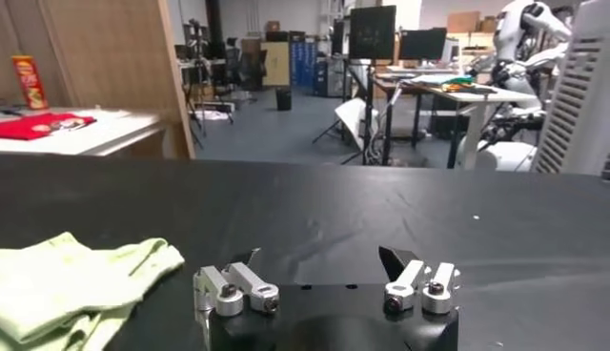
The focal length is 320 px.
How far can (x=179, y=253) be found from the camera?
1.274ft

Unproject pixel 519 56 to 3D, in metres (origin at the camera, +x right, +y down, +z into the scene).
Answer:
(1.571, -0.917, 2.296)

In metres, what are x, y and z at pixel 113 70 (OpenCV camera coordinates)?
(-0.881, -0.505, 1.419)

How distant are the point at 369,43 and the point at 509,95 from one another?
0.987m

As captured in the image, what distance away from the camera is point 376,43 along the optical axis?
2.042 meters

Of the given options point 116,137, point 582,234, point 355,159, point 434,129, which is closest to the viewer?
point 582,234

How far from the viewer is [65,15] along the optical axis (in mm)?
1314

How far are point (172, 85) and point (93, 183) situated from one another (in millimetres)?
619

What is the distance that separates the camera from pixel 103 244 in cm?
40.8

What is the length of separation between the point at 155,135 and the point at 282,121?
3269 mm

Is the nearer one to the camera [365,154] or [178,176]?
[178,176]

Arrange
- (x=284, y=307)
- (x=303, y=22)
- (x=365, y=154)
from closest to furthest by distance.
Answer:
(x=284, y=307) < (x=365, y=154) < (x=303, y=22)

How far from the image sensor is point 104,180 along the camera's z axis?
1.952 feet

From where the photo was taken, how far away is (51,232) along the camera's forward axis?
1.428 ft

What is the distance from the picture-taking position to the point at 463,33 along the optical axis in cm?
593.9

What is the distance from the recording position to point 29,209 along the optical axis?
497mm

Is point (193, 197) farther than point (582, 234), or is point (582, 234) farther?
point (193, 197)

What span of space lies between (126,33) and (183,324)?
1.494m

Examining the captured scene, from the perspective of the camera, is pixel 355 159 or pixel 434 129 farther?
pixel 434 129

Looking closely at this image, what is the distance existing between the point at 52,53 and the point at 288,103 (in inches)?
159.42

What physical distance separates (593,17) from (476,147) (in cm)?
70.1

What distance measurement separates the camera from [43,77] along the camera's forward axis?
144.0cm

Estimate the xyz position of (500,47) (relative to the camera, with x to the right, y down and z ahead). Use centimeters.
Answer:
(144.9, -100.0, 232.8)
